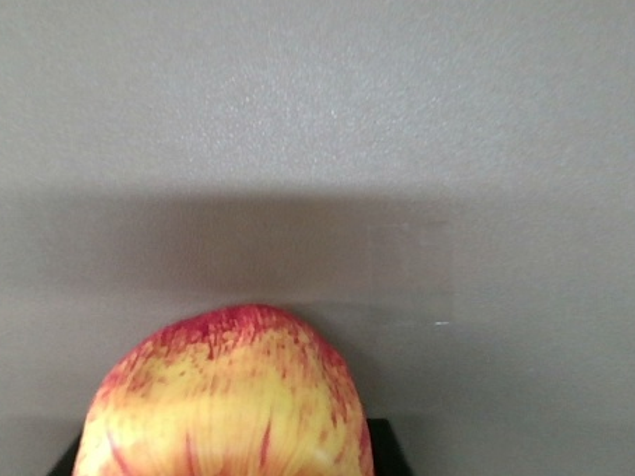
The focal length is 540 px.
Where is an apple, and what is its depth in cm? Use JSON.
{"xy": [224, 455], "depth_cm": 10.2}
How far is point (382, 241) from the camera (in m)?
0.15
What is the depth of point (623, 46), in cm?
14.2
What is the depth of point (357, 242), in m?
0.15
